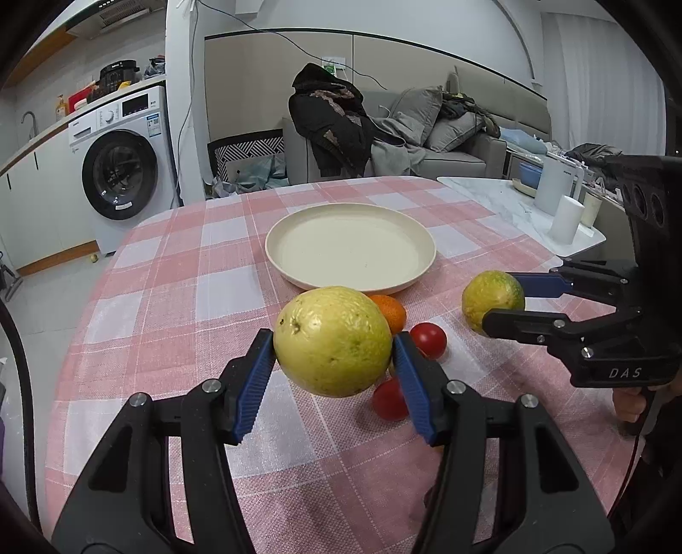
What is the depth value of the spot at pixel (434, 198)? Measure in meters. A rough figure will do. 0.49
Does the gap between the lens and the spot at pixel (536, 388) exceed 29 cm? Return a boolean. False
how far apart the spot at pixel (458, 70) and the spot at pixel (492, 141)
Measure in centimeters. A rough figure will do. 105
